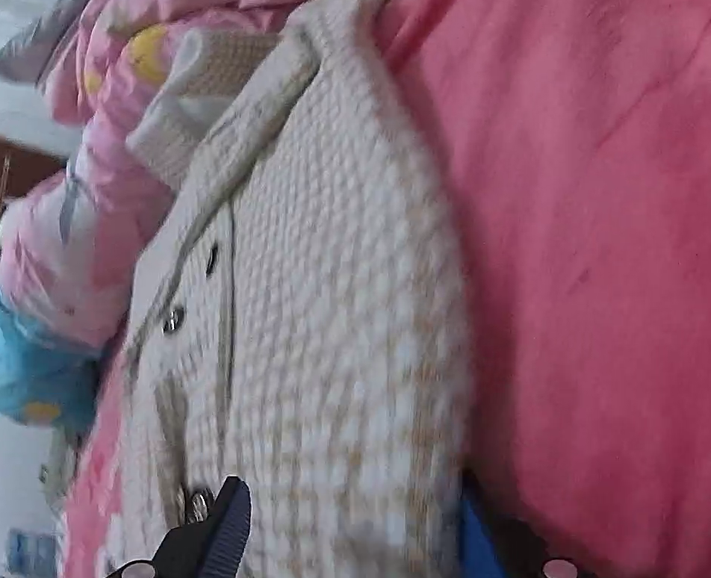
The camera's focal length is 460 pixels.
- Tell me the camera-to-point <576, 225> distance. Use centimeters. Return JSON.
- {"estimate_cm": 11}
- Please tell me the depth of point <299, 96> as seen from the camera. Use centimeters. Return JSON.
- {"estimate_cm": 29}
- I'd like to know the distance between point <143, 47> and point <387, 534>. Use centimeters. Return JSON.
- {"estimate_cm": 62}
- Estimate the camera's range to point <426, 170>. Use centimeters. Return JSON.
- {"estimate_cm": 16}
